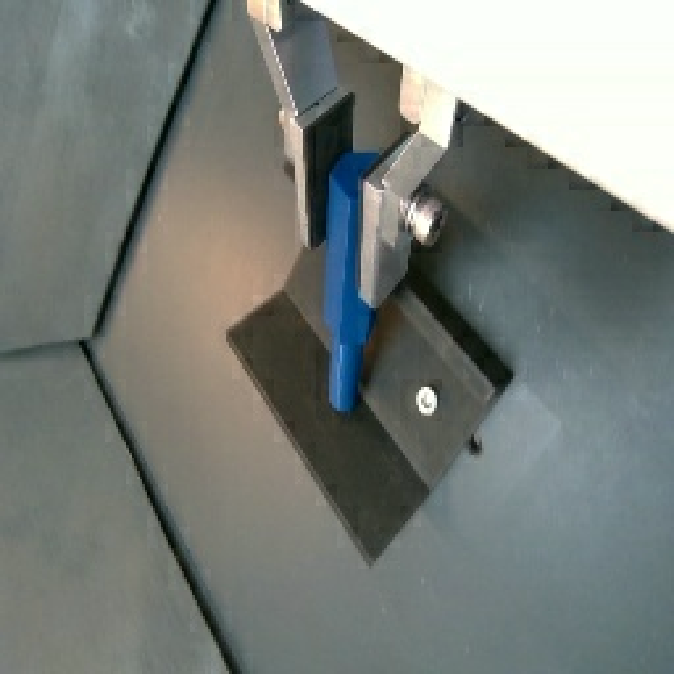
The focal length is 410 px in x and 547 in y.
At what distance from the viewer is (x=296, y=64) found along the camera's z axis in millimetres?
120

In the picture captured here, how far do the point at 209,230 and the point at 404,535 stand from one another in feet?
0.649

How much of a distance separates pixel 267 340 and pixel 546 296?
0.140 metres

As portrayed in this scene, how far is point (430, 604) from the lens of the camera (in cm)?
20.9

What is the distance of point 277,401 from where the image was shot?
0.213 meters

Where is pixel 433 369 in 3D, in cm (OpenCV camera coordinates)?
(5.0, 1.2, 19.9)

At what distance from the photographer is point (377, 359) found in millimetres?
215

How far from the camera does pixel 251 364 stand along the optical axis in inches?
8.71

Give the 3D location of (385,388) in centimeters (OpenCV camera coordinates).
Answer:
(2.9, 2.0, 21.3)

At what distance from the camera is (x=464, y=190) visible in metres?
0.198

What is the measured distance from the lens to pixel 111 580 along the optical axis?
11.60 inches

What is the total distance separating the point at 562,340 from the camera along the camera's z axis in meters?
0.177

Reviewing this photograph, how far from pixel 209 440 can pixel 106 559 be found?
104 mm

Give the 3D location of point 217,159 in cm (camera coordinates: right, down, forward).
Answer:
(-7.8, -9.3, 28.5)

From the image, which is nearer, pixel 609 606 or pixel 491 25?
pixel 491 25

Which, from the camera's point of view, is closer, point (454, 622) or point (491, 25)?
point (491, 25)

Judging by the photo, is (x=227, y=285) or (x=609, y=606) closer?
(x=609, y=606)

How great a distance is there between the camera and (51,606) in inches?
11.27

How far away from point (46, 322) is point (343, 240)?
1.073 feet

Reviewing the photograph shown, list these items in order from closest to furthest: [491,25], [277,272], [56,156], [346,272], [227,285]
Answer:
[491,25] < [346,272] < [277,272] < [227,285] < [56,156]

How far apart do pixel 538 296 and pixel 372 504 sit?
0.104m

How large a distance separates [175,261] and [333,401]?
16.9 centimetres

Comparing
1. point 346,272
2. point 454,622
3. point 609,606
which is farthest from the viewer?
point 454,622
